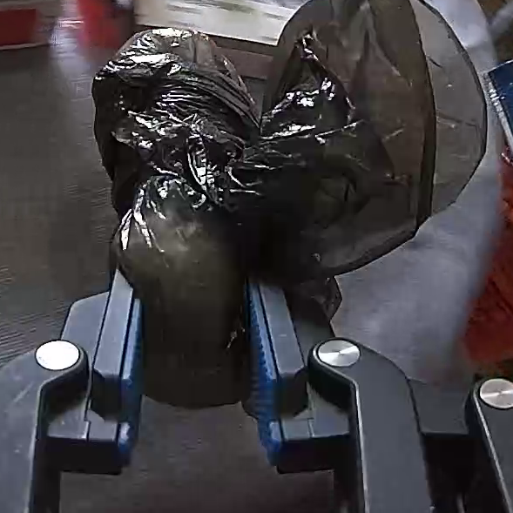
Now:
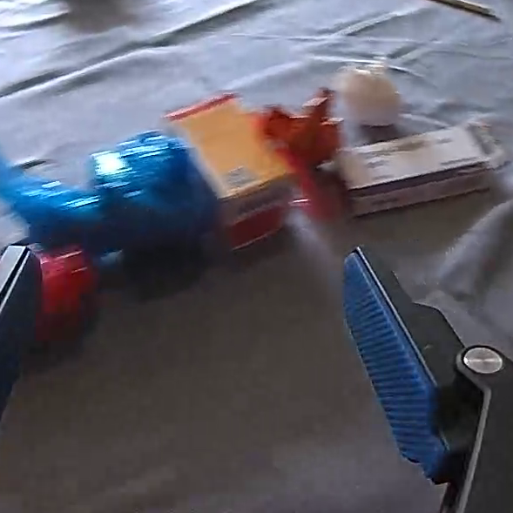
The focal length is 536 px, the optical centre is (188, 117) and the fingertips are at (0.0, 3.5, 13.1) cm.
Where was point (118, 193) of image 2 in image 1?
out of view
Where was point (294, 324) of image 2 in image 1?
[2, 156]
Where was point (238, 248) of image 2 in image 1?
out of view
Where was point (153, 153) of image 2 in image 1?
out of view
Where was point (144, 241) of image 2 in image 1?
out of view
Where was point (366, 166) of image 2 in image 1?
[169, 8]
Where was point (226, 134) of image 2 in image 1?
out of view
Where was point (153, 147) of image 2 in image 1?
out of view
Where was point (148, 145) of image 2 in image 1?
out of view
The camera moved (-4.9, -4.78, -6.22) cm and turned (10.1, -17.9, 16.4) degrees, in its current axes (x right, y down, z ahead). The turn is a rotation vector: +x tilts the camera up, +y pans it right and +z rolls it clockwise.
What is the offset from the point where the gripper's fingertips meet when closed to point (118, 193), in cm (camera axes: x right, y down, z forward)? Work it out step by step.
In image 1: out of view, so can't triangulate
Depth: about 28.1 cm
Right of the camera = (x - centre x) * depth / focal length = (118 - 188) * 28.1 / 536 = -3.7 cm
Down from the camera = (y - centre y) * depth / focal length = (193 - 117) * 28.1 / 536 = 4.0 cm
From the fingertips = (right, down, depth) - fingertips = (-3.7, 4.0, 28.1) - (0.0, 3.5, 13.1) = (-3.7, 0.5, 15.0) cm
Is that point where the fingertips would close? no
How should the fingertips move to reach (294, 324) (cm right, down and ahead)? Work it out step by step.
In image 1: (2, 156)
Lens distortion: too large to triangulate
Depth: about 26.4 cm
Right of the camera: about 5.6 cm
Down from the camera: about 10.9 cm
From the fingertips = (right, down, depth) - fingertips = (5.6, 10.9, 26.4) - (0.0, 3.5, 13.1) = (5.6, 7.4, 13.3) cm
Is that point where the fingertips would close? no
